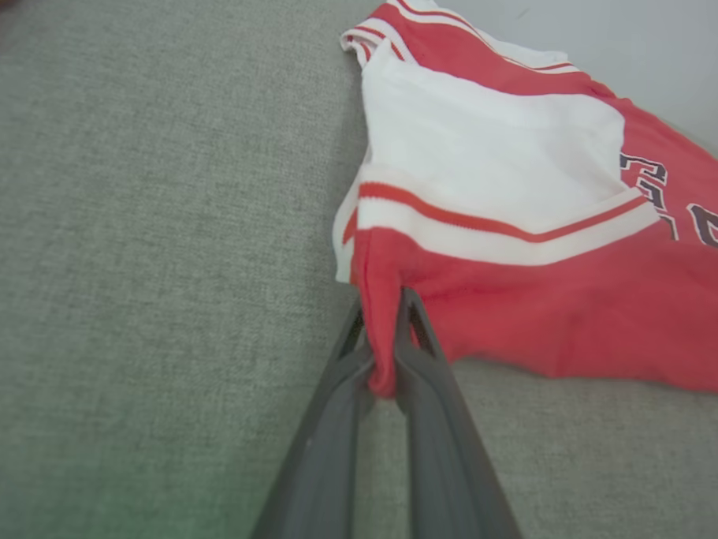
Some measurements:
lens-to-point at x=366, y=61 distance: 19 cm
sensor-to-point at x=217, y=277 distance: 11 cm
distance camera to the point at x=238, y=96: 15 cm
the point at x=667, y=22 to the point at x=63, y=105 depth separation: 34 cm
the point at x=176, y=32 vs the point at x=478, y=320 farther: the point at x=176, y=32
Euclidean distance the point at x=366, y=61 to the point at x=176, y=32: 8 cm
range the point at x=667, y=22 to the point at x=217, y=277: 66 cm
